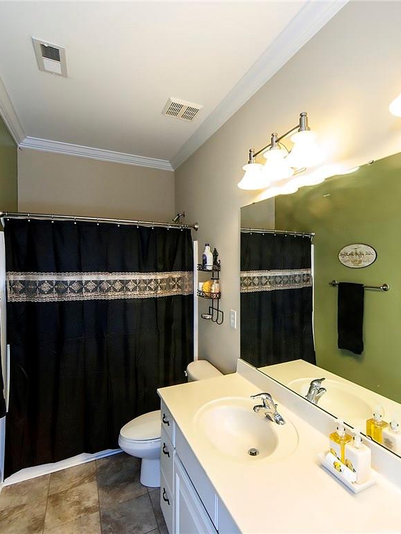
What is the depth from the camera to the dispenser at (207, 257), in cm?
230.7
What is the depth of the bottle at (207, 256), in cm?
230.7
